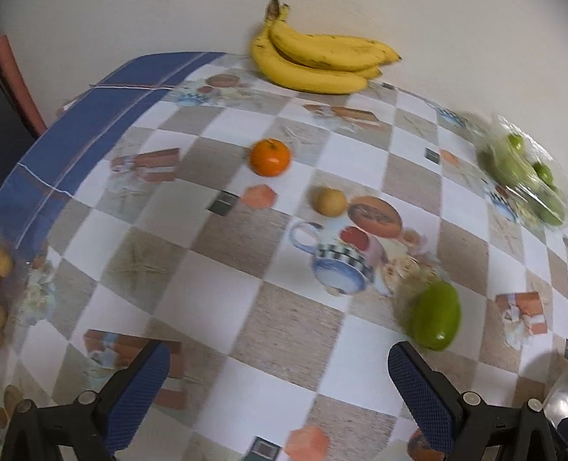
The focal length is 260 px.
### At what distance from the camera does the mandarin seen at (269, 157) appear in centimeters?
Roughly 22.5 cm from the viewpoint.

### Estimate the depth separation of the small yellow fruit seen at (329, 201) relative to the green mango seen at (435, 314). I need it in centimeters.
It's 5.8 cm farther away.

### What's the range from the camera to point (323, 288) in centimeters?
Its depth is about 19.3 cm.

